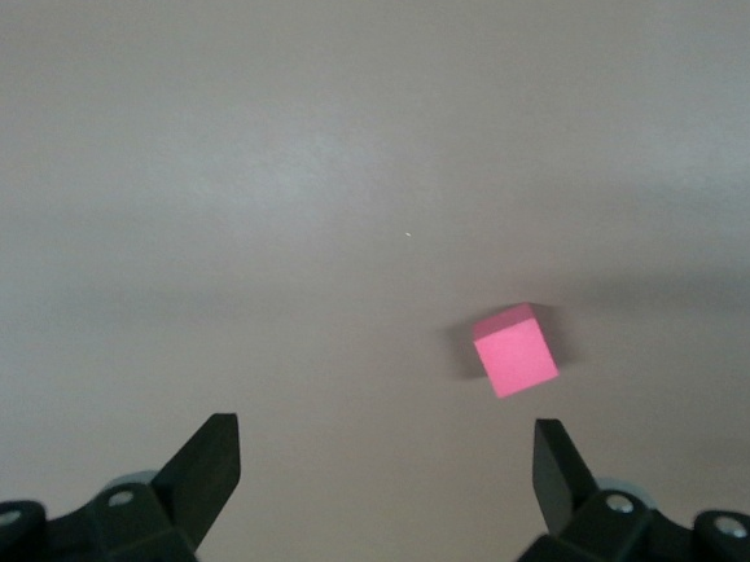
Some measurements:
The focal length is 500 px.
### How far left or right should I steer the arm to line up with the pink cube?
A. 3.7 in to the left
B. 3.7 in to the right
B

